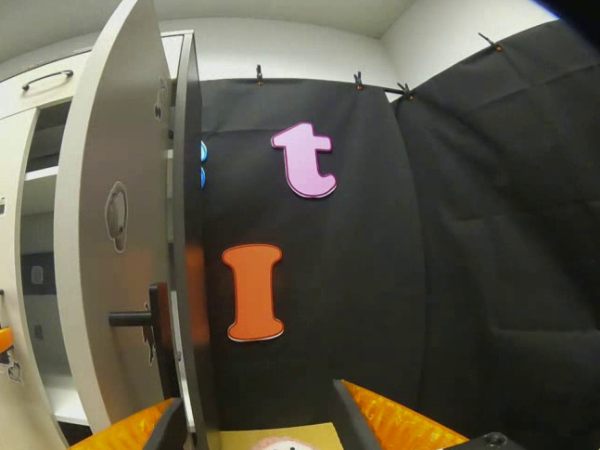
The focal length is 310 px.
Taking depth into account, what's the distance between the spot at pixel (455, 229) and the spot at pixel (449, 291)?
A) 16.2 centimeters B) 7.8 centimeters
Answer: A
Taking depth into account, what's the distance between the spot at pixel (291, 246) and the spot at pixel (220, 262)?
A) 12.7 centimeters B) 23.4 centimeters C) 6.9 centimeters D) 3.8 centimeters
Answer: A
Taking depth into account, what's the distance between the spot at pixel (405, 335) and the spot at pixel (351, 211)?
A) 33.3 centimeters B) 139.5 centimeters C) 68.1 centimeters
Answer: A
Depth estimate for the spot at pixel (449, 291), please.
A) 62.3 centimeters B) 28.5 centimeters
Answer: A
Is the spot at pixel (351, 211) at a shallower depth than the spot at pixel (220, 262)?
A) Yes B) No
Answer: B
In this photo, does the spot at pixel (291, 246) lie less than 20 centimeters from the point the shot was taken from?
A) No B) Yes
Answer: A
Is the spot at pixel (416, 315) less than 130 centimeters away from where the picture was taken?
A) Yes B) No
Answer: A
